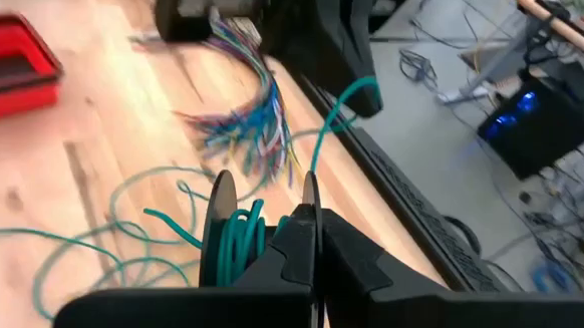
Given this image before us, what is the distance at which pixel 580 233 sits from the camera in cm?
198.7

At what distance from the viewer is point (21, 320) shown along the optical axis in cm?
24.9

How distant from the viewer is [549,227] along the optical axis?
6.273 ft

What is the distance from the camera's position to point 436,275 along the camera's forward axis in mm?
429

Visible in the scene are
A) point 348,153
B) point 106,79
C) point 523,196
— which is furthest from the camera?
point 523,196

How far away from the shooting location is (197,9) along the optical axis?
16.3cm

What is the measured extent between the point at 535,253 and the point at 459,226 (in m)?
0.487

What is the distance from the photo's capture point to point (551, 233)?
6.188 ft

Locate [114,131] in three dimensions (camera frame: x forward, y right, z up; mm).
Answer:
(381, -211, 38)

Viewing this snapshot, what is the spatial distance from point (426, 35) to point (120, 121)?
10.728 feet

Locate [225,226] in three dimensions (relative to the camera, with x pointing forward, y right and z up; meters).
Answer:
(0.111, -0.023, -0.021)

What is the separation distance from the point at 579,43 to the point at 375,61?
111.8cm

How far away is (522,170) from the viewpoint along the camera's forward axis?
2.138 metres

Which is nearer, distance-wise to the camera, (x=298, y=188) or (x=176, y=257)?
(x=176, y=257)

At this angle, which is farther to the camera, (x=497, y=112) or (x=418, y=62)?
(x=418, y=62)

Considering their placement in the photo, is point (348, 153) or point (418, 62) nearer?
point (348, 153)

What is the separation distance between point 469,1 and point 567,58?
8.148 ft

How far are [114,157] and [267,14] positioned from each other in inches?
10.59

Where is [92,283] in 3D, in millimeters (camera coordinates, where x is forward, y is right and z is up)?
(281, -176, -106)

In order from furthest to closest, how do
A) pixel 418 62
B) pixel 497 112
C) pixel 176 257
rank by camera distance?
pixel 418 62
pixel 497 112
pixel 176 257

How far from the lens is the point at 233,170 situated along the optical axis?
41.1cm

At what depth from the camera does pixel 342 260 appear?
72 millimetres

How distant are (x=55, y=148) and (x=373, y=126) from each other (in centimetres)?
173.3
